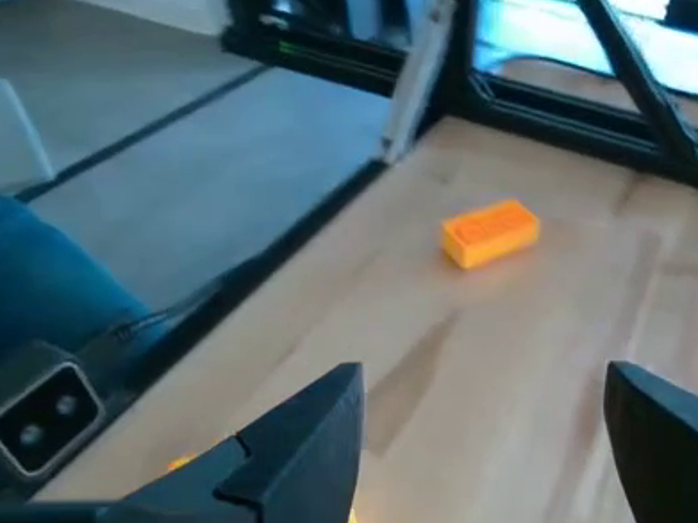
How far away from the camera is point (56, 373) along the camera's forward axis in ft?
0.919

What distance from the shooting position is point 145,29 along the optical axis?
3.160 m

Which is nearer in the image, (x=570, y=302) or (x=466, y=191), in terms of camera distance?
(x=570, y=302)

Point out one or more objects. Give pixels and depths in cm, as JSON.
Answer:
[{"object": "orange block", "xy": [491, 232], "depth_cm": 39.0}]

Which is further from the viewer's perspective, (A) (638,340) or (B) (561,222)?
(B) (561,222)

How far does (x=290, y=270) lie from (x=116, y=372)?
124mm

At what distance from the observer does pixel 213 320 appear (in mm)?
370

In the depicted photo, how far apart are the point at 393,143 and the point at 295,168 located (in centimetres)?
165.6

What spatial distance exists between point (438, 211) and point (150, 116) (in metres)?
2.232

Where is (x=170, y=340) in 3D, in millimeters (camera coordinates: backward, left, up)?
(-358, 103, -47)

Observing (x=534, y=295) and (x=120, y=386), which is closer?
(x=120, y=386)

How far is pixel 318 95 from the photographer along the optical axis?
256.3cm

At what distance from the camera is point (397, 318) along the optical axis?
0.363 m

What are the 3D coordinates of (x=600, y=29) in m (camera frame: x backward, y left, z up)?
(-0.441, -0.199, 0.184)

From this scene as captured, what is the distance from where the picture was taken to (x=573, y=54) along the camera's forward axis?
64.2 cm

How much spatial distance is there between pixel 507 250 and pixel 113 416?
10.31 inches

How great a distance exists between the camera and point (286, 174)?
6.887 feet

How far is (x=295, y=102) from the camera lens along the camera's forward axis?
8.263ft
